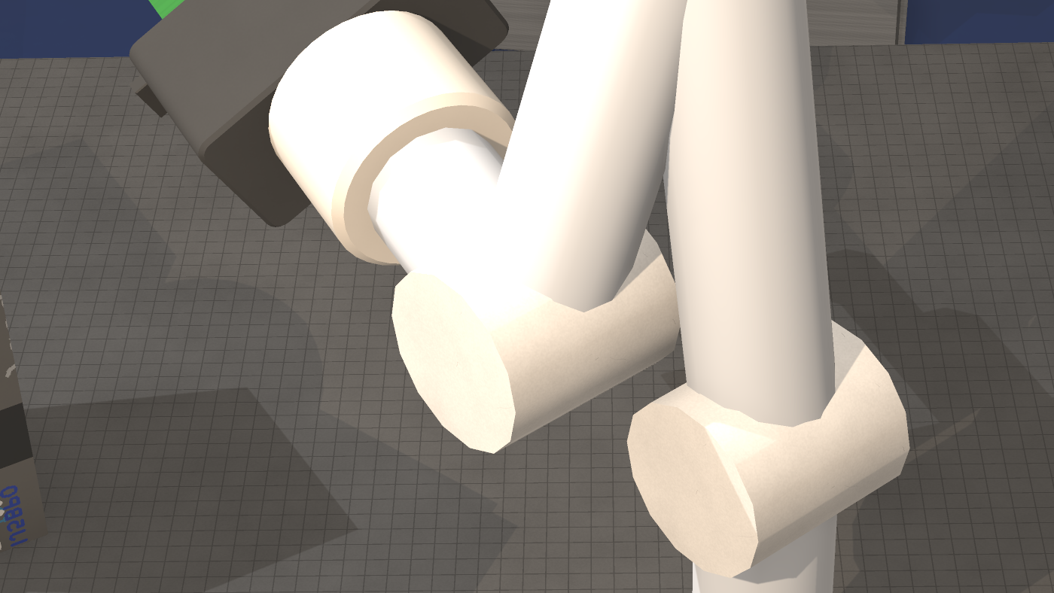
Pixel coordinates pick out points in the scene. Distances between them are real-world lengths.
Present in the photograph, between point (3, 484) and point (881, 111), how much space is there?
482mm

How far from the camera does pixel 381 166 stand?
0.822m

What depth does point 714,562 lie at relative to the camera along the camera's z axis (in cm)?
81.0

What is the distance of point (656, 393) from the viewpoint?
1.092 metres

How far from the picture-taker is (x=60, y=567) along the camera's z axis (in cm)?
101.8

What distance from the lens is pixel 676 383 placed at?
109.7 cm

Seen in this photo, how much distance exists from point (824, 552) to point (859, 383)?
0.061m

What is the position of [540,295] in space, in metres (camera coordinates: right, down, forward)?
(0.004, 0.000, 0.765)

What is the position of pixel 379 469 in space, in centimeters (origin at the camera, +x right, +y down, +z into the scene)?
(-6.1, 7.1, 105.9)

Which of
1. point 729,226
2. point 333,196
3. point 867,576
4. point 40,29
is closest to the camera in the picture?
point 729,226

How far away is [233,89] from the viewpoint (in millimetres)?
860

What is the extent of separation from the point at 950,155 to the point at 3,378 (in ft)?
1.576

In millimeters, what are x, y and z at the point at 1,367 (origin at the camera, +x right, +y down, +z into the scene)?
(-200, 27, 976)

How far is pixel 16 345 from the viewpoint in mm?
1131

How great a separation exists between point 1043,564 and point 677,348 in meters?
0.195

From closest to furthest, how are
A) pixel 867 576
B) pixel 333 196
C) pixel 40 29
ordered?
1. pixel 333 196
2. pixel 867 576
3. pixel 40 29

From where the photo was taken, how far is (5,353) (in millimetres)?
974

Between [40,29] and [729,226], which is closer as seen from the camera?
[729,226]

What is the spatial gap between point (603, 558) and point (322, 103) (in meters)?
0.264

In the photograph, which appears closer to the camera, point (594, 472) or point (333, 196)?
point (333, 196)

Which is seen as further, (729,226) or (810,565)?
(810,565)

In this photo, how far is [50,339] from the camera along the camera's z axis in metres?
1.134

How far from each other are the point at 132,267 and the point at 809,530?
0.463 m
